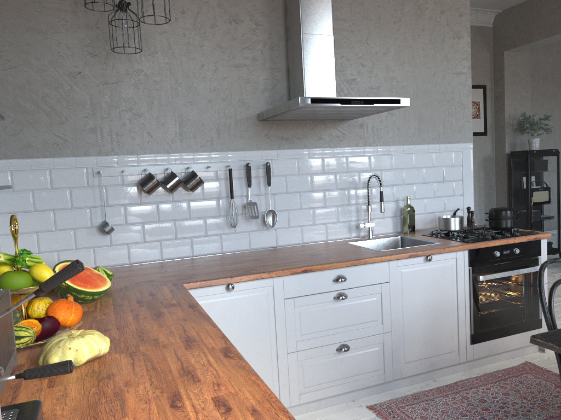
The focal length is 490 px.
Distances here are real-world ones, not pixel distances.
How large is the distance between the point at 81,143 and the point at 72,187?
10.6 inches

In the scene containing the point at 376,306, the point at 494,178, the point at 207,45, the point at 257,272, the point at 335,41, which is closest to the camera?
the point at 257,272

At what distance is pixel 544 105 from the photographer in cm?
695

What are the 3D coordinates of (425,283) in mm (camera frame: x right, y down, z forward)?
(760, 446, 2962)

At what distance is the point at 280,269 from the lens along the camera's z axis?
8.43 feet

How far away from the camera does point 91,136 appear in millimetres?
2866

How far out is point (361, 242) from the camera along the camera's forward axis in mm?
3421

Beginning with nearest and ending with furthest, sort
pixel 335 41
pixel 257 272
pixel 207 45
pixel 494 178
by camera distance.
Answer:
pixel 257 272 < pixel 207 45 < pixel 335 41 < pixel 494 178

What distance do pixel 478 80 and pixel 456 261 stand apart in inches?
166

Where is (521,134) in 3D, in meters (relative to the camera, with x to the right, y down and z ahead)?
(2.97, -1.02, 6.55)

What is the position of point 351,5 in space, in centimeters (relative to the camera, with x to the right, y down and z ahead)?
(36, -147, 348)

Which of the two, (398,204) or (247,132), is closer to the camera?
(247,132)

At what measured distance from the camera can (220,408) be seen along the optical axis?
108 centimetres

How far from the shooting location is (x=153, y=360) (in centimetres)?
138

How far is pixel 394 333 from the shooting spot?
9.47 feet

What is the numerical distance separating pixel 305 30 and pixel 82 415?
263 cm

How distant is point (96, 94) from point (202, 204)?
0.90 metres

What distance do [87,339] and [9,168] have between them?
5.75ft

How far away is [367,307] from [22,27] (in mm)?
2504

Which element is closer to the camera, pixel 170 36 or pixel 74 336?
pixel 74 336

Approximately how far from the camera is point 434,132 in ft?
12.6

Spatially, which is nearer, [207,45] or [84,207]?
[84,207]

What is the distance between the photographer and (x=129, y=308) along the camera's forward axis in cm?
196
